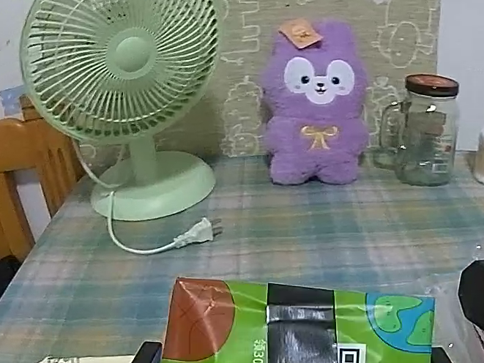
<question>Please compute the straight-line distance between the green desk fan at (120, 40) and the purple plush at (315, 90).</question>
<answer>Roughly 0.256 m.</answer>
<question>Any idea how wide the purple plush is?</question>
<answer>Roughly 0.126 m.</answer>
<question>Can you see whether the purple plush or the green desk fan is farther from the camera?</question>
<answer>The purple plush.</answer>
